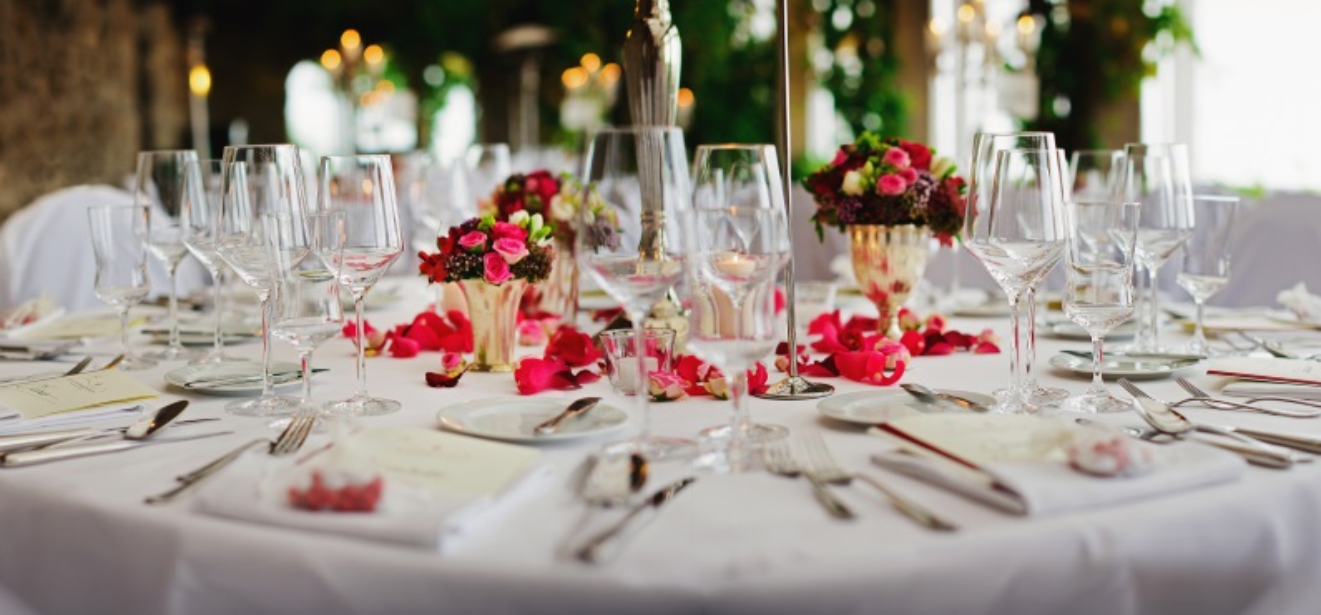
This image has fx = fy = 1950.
**Could you estimate how far the white folded napkin at (1065, 479) is from the camera in meters?**
1.23

**Estimate how far from the lens the silver spoon at (1187, 426) is. [meters]**
1.38

**Is pixel (361, 524) set back farther from the camera than the wine glass at (635, 236)?**
no

